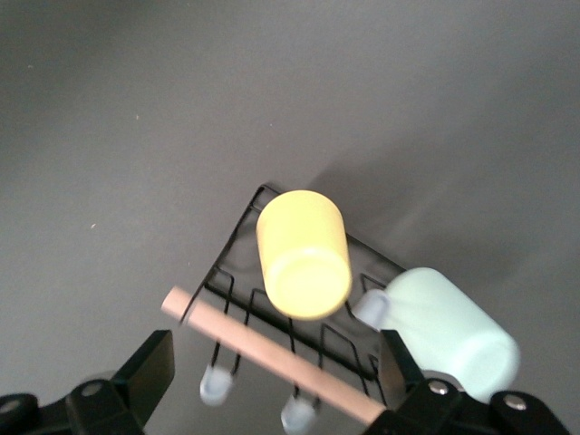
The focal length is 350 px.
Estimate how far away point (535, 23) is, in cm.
33.6
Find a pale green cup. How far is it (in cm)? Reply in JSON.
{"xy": [448, 331], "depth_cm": 24.0}
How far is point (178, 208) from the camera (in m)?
0.372
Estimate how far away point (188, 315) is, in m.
0.206
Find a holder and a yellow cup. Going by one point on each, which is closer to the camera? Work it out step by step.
Holder: pixel (245, 227), depth ≈ 37.6 cm
Yellow cup: pixel (304, 254), depth ≈ 22.1 cm
Compare the depths: 22.1 < 37.6
Closer: yellow cup
